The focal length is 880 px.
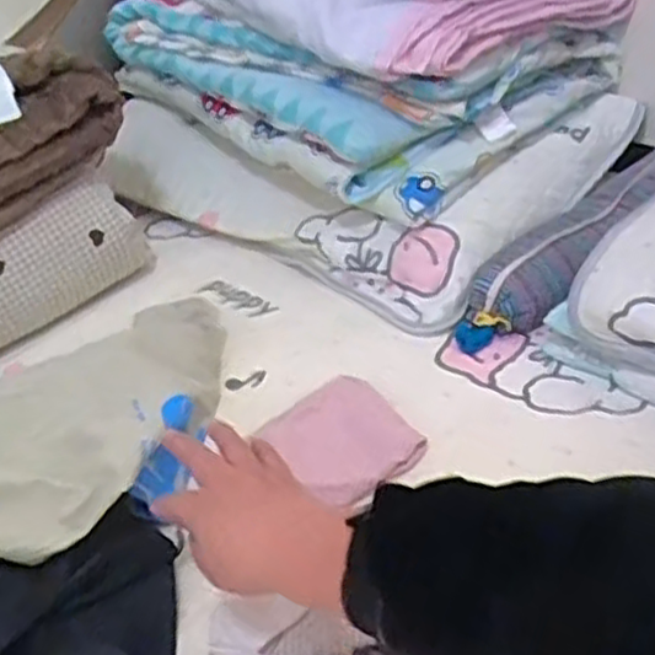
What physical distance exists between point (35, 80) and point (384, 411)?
0.498 m

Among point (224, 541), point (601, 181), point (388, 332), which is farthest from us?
point (601, 181)

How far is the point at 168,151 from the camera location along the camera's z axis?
44.34 inches

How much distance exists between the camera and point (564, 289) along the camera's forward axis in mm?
825

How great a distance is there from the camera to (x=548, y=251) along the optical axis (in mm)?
823

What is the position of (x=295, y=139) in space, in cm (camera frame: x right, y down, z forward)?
(-3.3, -19.4, 90.5)

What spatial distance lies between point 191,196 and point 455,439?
51.2 cm

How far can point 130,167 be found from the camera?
1.134 meters

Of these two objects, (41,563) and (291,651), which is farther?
(41,563)

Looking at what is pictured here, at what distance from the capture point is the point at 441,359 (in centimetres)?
81.7

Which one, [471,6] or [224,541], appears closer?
[224,541]

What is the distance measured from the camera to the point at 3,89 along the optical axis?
0.878 metres

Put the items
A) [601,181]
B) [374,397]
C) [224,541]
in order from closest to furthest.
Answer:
[224,541] < [374,397] < [601,181]

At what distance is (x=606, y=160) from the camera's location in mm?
994

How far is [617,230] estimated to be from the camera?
2.495 ft

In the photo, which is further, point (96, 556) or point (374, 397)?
point (374, 397)

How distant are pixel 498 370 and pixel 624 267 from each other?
0.148 metres

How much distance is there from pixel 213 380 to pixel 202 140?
1.402 feet

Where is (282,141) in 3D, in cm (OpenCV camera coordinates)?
(-4.8, -19.6, 92.7)

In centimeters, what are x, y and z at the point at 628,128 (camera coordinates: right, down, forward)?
(34.9, -23.1, 99.8)

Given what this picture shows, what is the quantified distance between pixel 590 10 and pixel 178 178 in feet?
1.726

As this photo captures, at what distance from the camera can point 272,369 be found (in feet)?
2.771

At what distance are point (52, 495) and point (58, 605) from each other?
84 millimetres
